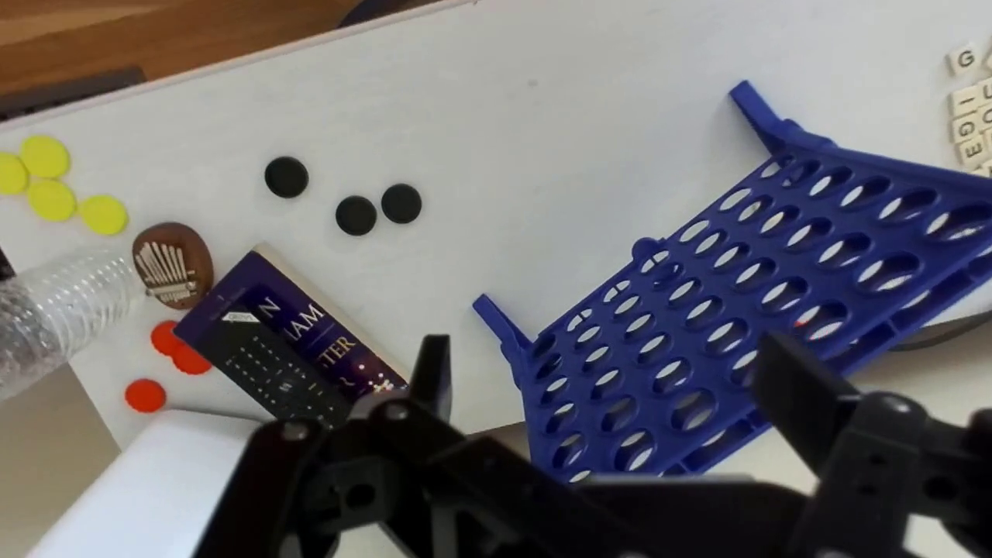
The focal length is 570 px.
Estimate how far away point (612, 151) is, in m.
0.450
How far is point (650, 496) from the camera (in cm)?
9.3
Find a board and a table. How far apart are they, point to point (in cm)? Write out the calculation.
Board: at (745, 302), depth ≈ 30.2 cm
Table: at (542, 171), depth ≈ 45.3 cm
Offset across the image ≈ 13.8 cm
Depth offset = 45.3 - 30.2 = 15.1 cm
Total distance = √(offset across the image² + depth offset²) = √(13.8² + 15.1²) = 20.5 cm
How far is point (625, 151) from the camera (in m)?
0.450
